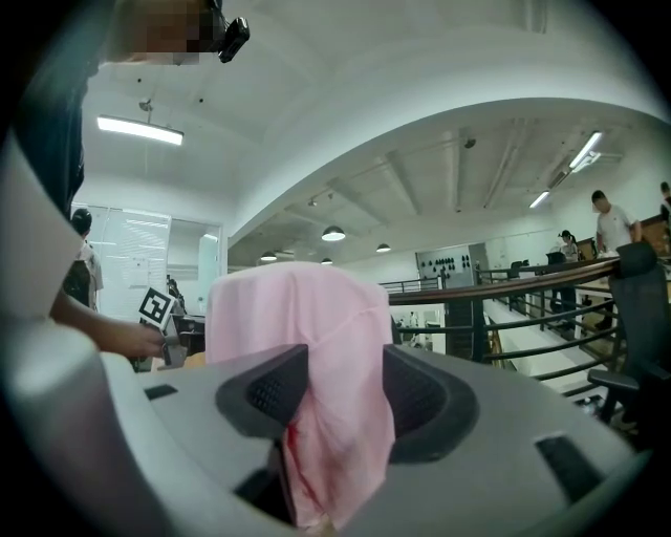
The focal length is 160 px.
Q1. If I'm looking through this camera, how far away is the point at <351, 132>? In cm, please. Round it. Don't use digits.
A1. one hundred eighteen centimetres

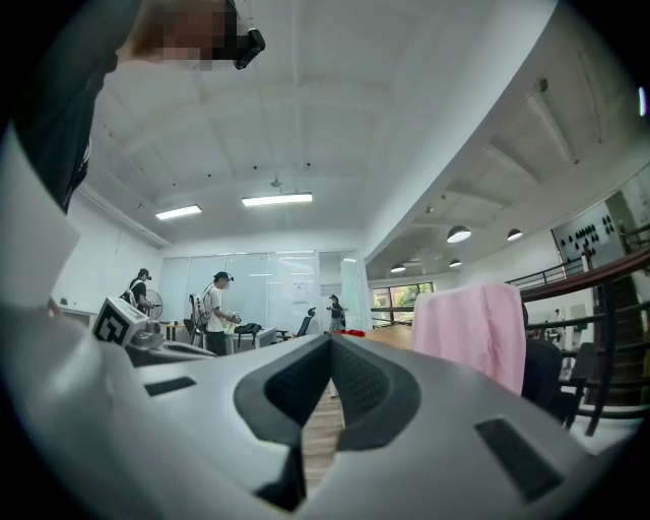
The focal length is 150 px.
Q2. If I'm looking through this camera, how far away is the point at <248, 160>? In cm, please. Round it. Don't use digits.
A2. two hundred sixty-five centimetres

